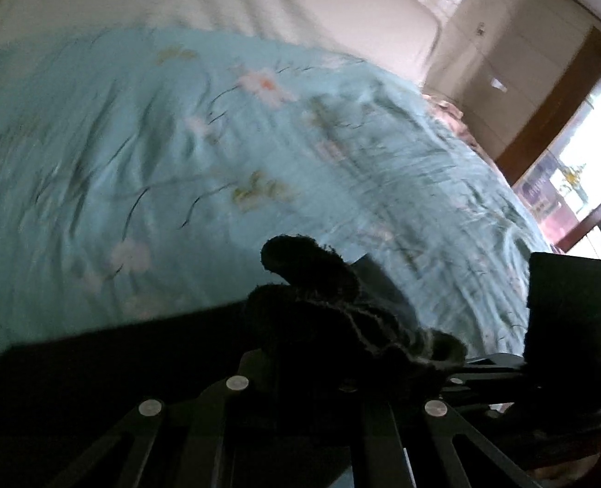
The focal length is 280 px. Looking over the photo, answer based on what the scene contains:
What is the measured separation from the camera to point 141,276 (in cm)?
17.4

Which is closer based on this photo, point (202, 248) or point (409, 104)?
point (202, 248)

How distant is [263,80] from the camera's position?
0.391m

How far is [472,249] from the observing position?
35.6cm

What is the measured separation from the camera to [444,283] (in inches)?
11.67

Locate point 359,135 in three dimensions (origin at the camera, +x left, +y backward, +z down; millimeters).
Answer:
(-94, -425, -173)

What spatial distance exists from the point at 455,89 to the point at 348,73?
1220 mm

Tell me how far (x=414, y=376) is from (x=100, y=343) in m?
0.141

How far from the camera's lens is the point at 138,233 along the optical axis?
0.191m

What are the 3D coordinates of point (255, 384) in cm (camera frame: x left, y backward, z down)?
(1.4, -8.1, 4.4)

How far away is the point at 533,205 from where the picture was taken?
1.854 metres

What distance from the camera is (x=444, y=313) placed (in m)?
0.269

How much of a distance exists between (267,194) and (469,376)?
22.7 cm

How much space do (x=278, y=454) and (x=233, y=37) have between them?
57.4cm

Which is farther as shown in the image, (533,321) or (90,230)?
(90,230)

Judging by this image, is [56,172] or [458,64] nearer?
[56,172]

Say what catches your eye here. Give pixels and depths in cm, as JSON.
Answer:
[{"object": "bed", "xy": [159, 175], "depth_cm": 22.6}]

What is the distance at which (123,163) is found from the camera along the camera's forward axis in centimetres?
21.5
